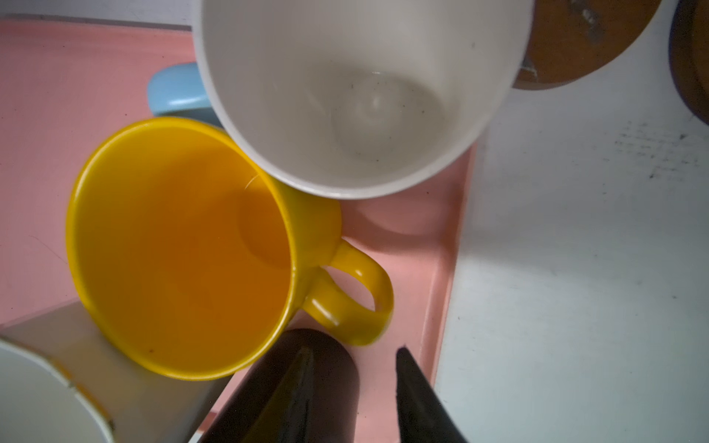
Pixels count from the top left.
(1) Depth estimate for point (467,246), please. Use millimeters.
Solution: 168 mm or so.
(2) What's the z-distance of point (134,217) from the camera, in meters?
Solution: The camera is 0.100 m from point (134,217).
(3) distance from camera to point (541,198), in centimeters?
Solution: That's 15.9 cm.
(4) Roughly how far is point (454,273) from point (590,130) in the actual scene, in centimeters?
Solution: roughly 11.5 cm
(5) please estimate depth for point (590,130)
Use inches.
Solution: 6.0 in, roughly.
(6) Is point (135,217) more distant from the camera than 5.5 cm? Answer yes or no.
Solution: yes
